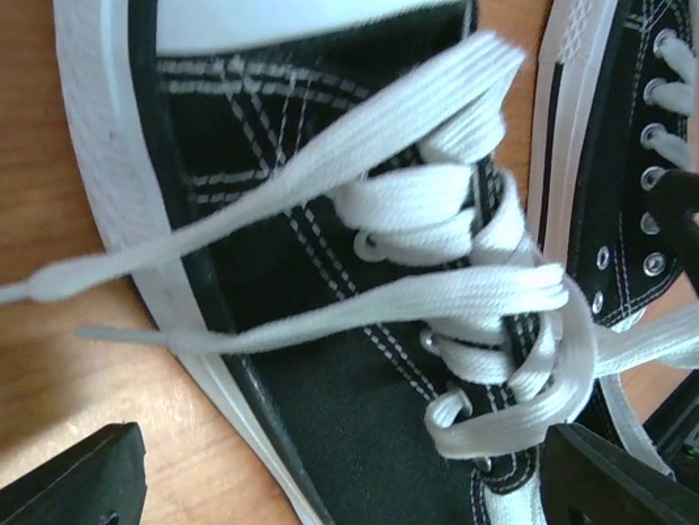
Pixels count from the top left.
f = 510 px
I need to move sideways to line up with the shoe at (x=627, y=42), and the move is 10.3 centimetres right.
